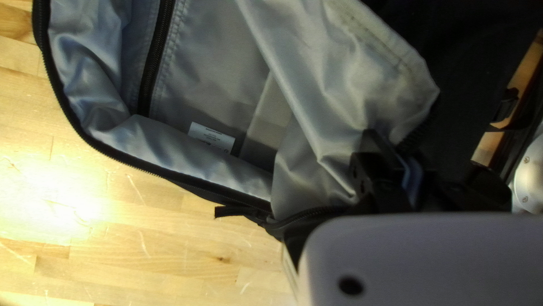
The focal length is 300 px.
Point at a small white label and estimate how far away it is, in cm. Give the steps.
Position in the image: (211, 137)
Edge pixels: (189, 129), (233, 146)
Size in the image = sqrt((233 - 189)^2 + (146 - 129)^2) = 47 px
Physical size ≈ 4.5 cm
Distance from the camera = focal length * physical size / size in the image = 300 * 4.5 / 47 = 28.7 cm
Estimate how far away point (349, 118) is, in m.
0.16
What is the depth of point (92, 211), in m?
0.34
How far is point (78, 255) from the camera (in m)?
0.35
